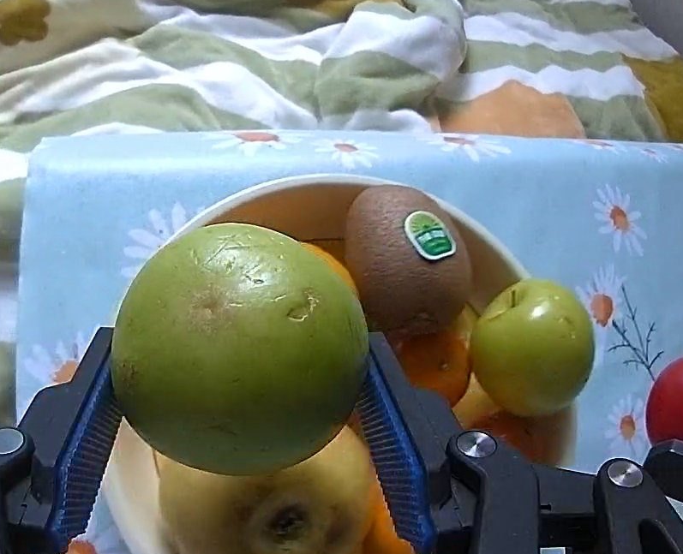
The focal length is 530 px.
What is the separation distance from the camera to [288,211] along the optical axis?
22.3cm

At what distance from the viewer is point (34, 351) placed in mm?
191

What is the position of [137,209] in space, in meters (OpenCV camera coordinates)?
(-0.094, -0.031, 0.231)

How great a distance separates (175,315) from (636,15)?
3.406ft

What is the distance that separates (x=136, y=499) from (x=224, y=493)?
0.147 ft

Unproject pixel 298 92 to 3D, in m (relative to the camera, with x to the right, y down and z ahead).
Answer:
(-0.040, -0.185, 0.510)

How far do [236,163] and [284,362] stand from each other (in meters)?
0.19

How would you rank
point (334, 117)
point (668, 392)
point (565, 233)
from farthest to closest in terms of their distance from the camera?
point (334, 117) > point (565, 233) > point (668, 392)

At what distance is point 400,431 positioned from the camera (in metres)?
0.09

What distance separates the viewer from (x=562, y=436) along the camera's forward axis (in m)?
0.22

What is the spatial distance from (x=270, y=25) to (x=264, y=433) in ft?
1.85

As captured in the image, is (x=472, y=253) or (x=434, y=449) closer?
(x=434, y=449)

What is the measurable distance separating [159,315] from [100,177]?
17.3 centimetres

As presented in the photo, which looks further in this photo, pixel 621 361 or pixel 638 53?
pixel 638 53

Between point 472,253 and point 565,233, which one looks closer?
point 472,253

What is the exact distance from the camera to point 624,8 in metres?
0.78

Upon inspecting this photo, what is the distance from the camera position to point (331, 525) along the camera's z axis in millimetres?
145

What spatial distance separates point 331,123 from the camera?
48.9cm

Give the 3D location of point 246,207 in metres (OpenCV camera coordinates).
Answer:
(-0.038, -0.028, 0.208)

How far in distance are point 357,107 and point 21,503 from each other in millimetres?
457

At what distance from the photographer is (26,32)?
0.43 meters

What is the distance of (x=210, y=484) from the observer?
5.55 inches

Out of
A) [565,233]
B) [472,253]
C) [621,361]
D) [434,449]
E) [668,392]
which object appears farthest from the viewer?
[565,233]
